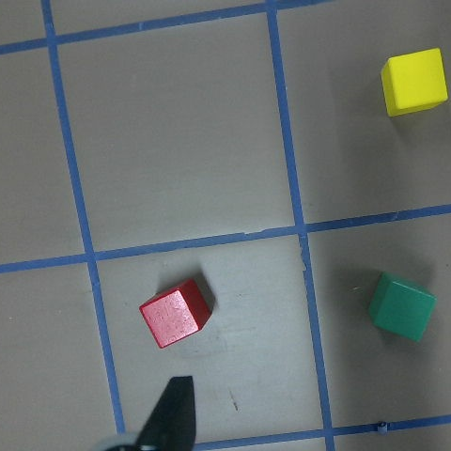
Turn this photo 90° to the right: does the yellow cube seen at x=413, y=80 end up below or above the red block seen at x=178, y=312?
Below
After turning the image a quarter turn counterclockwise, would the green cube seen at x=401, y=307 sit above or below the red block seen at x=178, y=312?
Above
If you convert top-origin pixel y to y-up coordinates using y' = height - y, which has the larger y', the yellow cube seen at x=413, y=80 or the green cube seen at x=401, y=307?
The yellow cube
